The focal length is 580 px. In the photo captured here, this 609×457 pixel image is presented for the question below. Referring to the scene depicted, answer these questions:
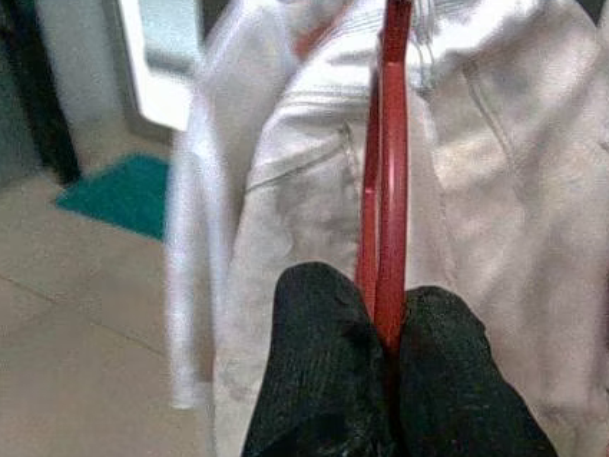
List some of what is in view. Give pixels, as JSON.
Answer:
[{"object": "red hanger", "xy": [384, 156]}]

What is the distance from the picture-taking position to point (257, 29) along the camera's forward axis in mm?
302

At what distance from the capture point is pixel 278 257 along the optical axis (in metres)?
0.297

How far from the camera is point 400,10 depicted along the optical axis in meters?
0.106

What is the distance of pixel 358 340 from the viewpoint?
74 mm

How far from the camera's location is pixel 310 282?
88 millimetres

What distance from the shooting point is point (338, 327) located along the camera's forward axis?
2.96 inches
